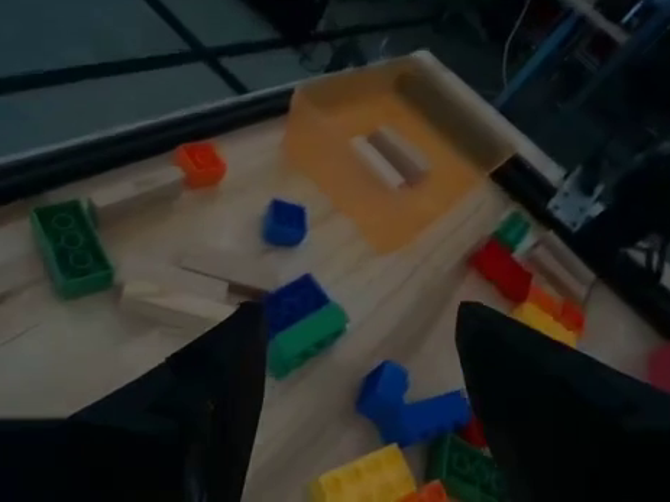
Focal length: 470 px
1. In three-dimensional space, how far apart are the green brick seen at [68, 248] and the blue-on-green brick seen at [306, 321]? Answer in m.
0.164 m
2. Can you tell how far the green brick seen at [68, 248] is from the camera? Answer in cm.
30.1 cm
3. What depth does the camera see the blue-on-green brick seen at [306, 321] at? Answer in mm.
334 mm
